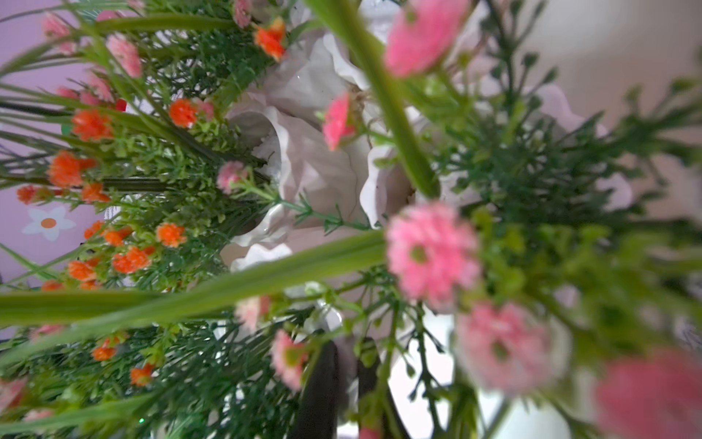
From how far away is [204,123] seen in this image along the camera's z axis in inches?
4.47

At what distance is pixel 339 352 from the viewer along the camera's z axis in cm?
8.6

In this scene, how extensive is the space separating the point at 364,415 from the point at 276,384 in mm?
46

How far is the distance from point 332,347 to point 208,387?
0.053 metres

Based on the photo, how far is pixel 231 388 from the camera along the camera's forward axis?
0.096 metres

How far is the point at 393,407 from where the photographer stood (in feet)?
0.211

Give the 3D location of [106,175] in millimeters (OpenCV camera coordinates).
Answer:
(-99, -15, 101)

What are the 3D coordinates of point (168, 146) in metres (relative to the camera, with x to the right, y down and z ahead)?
(-0.080, -0.029, 0.110)

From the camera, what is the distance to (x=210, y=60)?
0.116m

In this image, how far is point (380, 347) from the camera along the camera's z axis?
9.0 cm

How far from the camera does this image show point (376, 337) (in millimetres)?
99

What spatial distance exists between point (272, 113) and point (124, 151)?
7.2 cm

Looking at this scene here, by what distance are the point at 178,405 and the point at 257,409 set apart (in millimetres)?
32

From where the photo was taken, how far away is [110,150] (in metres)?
0.102

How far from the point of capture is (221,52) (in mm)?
116

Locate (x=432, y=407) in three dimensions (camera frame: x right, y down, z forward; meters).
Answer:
(0.026, 0.054, 0.075)
